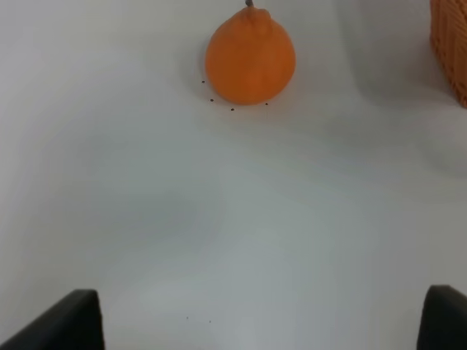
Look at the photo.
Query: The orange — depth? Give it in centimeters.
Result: 43.0
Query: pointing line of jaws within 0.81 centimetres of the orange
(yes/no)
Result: No.
